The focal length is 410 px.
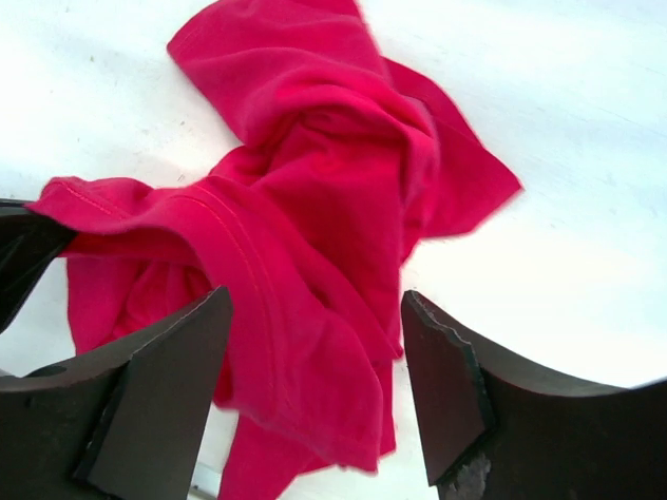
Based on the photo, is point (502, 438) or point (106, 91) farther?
point (106, 91)

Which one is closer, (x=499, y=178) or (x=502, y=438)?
(x=502, y=438)

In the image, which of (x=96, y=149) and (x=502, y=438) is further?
(x=96, y=149)

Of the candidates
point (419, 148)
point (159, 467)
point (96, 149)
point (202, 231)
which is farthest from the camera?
point (96, 149)

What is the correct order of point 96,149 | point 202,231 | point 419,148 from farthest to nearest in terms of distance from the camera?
point 96,149 → point 419,148 → point 202,231

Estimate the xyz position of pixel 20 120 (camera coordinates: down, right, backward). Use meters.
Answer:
(-0.108, -0.263, -0.344)

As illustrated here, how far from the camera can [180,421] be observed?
102mm

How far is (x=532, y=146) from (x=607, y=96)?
0.07 meters

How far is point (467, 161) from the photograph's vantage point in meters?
0.32

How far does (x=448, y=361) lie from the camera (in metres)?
0.10

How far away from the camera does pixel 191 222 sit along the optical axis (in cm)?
19.7

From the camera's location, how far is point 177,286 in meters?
0.29

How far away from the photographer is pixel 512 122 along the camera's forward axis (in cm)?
32.9

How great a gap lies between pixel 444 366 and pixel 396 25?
0.32 m

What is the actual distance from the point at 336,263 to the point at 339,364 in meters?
0.06

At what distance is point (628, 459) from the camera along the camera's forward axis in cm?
4.2

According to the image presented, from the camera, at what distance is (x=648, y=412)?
3.9 centimetres

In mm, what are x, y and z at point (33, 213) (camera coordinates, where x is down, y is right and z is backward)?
(-18, -148, -201)

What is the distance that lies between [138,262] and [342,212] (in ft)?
0.53

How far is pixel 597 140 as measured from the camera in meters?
0.33

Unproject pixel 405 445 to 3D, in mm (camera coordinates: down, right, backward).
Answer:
(154, 57, -322)

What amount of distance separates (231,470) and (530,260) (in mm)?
285

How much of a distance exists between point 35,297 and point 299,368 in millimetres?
255
